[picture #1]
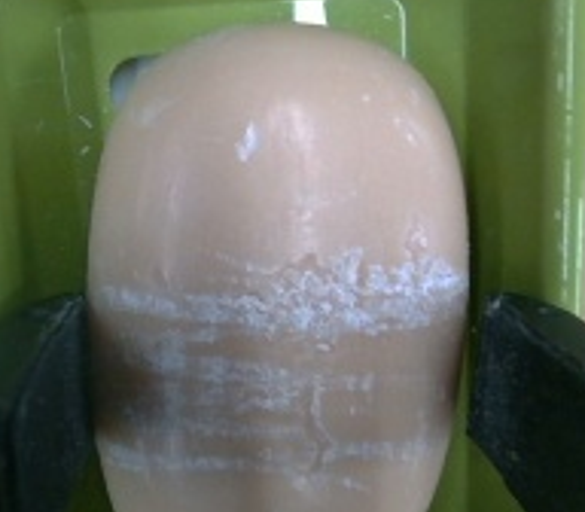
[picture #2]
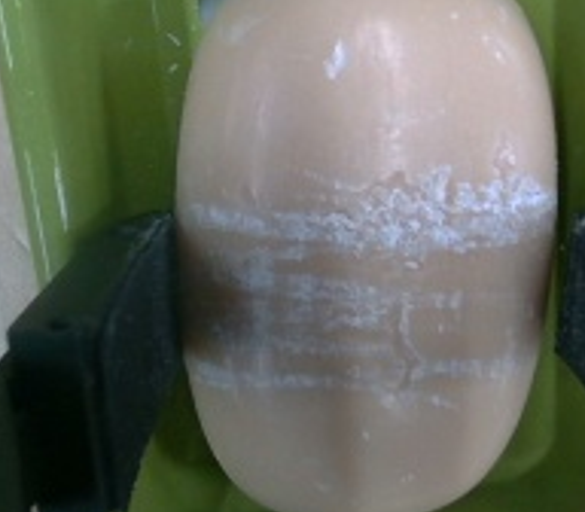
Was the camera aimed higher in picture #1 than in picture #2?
Yes.
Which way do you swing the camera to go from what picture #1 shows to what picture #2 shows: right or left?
Left.
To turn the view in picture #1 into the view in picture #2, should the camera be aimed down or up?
Down.
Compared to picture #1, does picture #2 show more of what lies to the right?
No.
